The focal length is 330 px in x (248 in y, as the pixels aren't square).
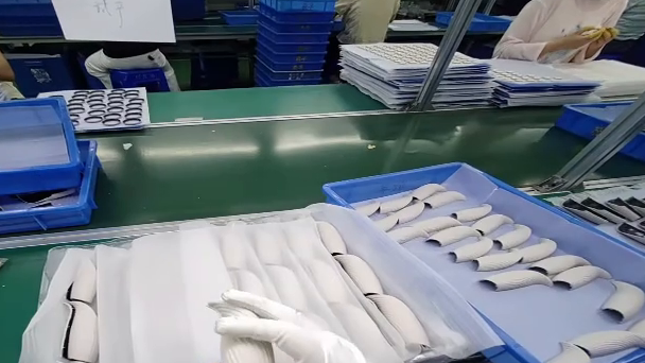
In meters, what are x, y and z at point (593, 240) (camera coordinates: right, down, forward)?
(0.477, 0.152, 0.680)

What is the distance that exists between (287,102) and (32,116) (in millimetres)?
1191

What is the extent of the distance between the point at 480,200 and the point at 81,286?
2.629 ft

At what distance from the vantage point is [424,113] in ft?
4.72

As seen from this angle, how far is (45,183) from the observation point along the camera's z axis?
1.928 ft

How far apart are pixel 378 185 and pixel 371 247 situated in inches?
12.75

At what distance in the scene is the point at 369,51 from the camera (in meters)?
1.58

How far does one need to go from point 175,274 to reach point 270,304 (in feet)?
0.84

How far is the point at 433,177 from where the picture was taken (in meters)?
0.87

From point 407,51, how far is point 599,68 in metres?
0.89

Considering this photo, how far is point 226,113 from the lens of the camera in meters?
2.19

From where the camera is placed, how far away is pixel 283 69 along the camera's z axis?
260.7 centimetres

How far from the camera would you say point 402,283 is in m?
0.45

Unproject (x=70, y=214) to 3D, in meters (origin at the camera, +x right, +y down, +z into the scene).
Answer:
(-0.473, 0.071, 0.554)

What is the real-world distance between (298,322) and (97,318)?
0.960 ft

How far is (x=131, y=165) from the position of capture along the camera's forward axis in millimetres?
3108

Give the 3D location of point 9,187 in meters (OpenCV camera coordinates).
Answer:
(-0.608, 0.003, 0.572)

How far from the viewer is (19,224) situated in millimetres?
521
